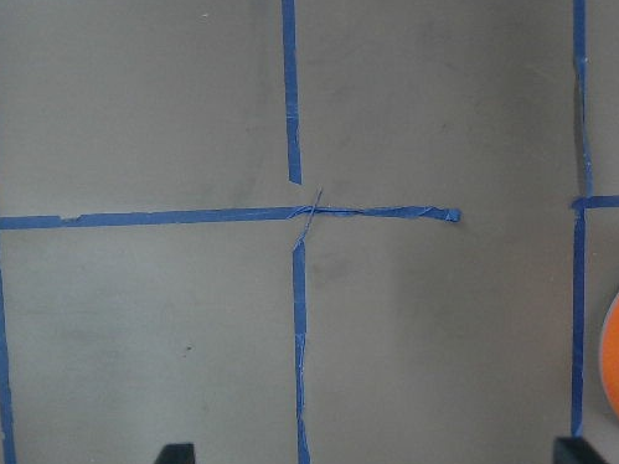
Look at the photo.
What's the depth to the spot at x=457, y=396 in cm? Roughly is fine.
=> About 48cm
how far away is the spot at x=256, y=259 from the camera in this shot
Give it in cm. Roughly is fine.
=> About 47cm
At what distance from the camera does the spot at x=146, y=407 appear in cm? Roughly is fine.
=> About 48cm
